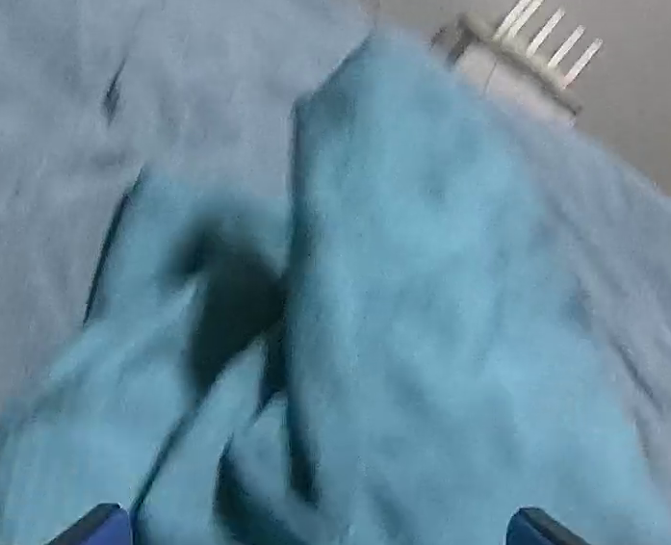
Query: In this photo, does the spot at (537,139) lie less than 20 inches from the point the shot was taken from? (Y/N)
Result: N
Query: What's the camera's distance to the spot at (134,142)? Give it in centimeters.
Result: 42
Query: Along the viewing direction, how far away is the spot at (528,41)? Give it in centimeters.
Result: 208
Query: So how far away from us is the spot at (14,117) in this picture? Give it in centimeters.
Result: 37
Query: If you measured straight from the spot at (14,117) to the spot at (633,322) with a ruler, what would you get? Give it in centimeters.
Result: 61
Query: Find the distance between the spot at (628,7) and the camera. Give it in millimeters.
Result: 2036
